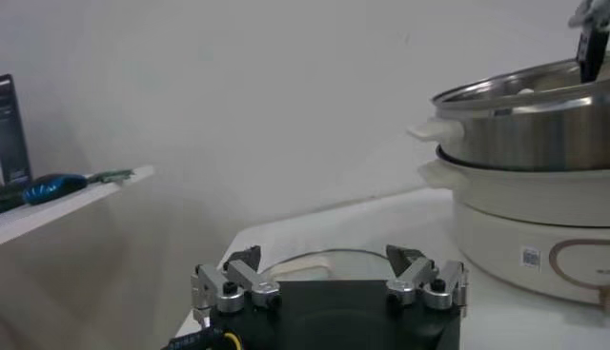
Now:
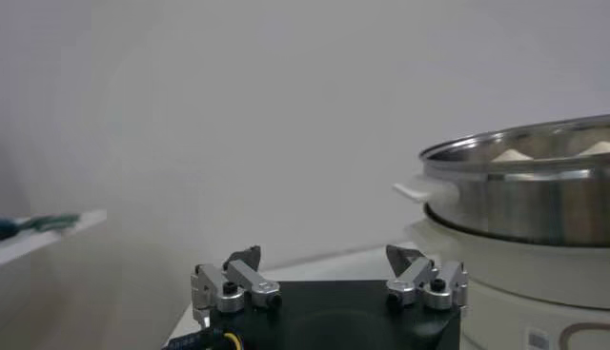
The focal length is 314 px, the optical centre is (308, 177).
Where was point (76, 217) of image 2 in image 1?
[130, 171]
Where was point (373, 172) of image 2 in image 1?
[395, 121]
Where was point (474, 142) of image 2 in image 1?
[489, 85]
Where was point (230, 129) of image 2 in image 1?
[256, 86]
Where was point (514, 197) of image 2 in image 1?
[515, 130]
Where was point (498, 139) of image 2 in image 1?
[513, 80]
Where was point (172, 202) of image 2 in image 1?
[208, 156]
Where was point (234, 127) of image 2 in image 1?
[260, 84]
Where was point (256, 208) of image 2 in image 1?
[285, 160]
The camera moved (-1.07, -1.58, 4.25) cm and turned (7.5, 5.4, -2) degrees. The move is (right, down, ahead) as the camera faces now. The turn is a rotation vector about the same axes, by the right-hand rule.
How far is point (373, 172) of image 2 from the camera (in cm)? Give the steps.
Same point in image 1: (395, 121)
Lens distortion: small
Without the rotation = (395, 121) rotated by (-7.5, -5.4, 2) degrees = (364, 166)
Disparity in x = 364 - 373 = -9 px, too small to triangulate
Estimated depth ≈ 66.9 cm
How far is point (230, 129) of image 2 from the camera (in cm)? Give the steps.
Same point in image 1: (256, 86)
Lens distortion: small
Without the rotation = (256, 86) rotated by (-7.5, -5.4, 2) degrees = (229, 126)
Disparity in y = 126 - 129 = -3 px, too small to triangulate
Estimated depth ≈ 65.0 cm
